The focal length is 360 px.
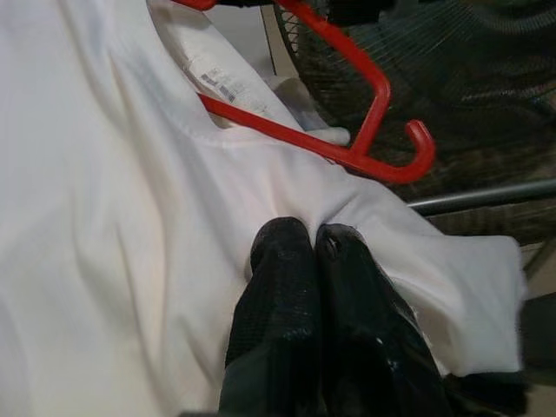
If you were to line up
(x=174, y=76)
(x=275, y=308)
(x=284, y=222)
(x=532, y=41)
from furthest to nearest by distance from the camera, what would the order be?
1. (x=532, y=41)
2. (x=174, y=76)
3. (x=284, y=222)
4. (x=275, y=308)

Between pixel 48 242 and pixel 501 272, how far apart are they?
136mm

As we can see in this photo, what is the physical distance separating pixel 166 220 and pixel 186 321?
32 millimetres

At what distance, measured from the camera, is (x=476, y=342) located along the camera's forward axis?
0.093 m

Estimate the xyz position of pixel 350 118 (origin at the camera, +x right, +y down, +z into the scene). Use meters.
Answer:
(0.087, -0.120, 0.450)

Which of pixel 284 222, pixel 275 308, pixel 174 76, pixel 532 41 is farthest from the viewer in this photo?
pixel 532 41

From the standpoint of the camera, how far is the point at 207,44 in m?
0.176

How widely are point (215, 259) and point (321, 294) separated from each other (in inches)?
1.37

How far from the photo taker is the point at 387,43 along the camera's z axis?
380 mm

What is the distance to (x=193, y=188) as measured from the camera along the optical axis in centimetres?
10.8

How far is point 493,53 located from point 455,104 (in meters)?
0.063

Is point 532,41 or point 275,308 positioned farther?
point 532,41

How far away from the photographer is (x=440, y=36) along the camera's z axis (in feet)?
1.212

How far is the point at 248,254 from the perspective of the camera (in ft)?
0.332

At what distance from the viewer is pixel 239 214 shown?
0.108m

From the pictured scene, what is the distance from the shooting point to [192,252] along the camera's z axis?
95 millimetres

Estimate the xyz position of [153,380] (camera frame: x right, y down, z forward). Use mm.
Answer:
(-29, 38, 80)

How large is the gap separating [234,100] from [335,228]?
0.098 meters

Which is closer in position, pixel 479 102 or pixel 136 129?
pixel 136 129

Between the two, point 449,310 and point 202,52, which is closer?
point 449,310

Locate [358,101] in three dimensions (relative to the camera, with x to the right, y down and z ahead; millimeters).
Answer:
(93, -136, 428)

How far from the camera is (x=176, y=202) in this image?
0.340 feet

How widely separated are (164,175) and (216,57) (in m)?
0.091
